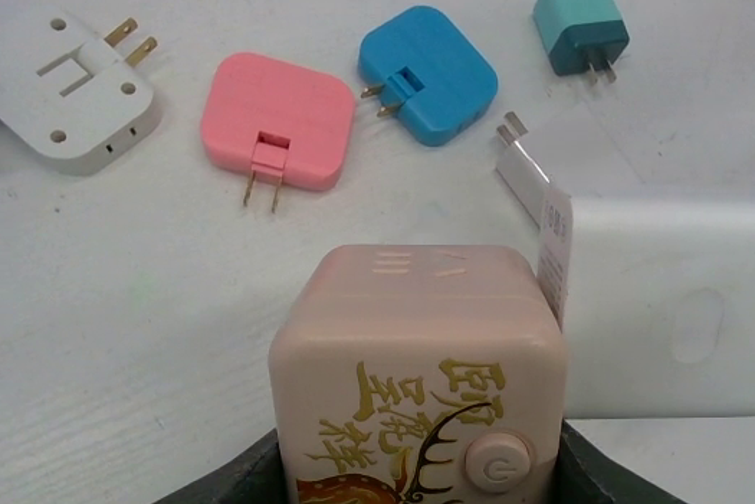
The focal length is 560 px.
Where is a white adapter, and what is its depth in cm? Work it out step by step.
Pixel: (74, 98)
Edges: (74, 16), (74, 173)
Apparent size = 173 - 16 = 157 px
Real size: about 7.1 cm
Depth = focal length * real size / apparent size = 560 * 7.1 / 157 = 25.3 cm
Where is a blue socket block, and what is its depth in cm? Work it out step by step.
Pixel: (575, 15)
Edges: (540, 37), (618, 11)
Apparent size = sqrt((618 - 540)^2 + (37 - 11)^2) = 82 px
Real size: about 4.5 cm
Depth = focal length * real size / apparent size = 560 * 4.5 / 82 = 30.7 cm
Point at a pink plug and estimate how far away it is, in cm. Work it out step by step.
Pixel: (275, 123)
Edges: (203, 115), (344, 155)
Apparent size = sqrt((344 - 203)^2 + (155 - 115)^2) = 147 px
Real size: about 6.4 cm
Depth = focal length * real size / apparent size = 560 * 6.4 / 147 = 24.4 cm
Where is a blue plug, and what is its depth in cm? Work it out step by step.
Pixel: (432, 79)
Edges: (379, 28), (466, 125)
Apparent size = sqrt((466 - 379)^2 + (125 - 28)^2) = 130 px
Real size: about 6.6 cm
Depth = focal length * real size / apparent size = 560 * 6.6 / 130 = 28.4 cm
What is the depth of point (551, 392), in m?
0.104
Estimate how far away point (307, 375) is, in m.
0.101
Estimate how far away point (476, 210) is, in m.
0.293
